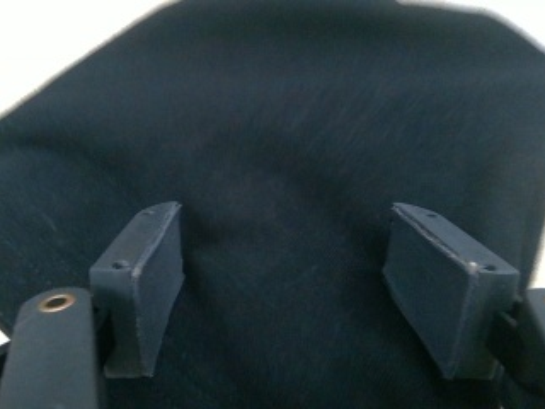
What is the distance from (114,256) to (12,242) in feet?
0.23

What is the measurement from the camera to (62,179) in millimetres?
132

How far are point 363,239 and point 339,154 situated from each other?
34mm

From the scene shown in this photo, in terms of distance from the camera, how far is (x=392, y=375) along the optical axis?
9.8 cm

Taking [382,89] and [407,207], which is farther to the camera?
[382,89]

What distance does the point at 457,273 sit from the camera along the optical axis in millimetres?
73

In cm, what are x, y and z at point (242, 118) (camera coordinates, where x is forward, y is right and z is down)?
(14.8, -1.2, -3.5)

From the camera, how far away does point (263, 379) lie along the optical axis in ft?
0.32

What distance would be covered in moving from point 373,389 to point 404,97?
0.12 m

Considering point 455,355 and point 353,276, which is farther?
point 353,276

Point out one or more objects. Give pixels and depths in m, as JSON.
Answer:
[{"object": "dark fabric", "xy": [273, 128], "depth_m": 0.145}]

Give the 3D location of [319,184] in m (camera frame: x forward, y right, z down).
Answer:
(0.135, 0.017, -0.007)

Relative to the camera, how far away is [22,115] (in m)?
0.15

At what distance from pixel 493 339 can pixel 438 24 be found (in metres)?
0.16

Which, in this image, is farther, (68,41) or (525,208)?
(68,41)

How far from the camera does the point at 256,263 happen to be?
115mm

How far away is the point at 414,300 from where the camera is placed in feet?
0.29

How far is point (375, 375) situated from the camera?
0.10 m
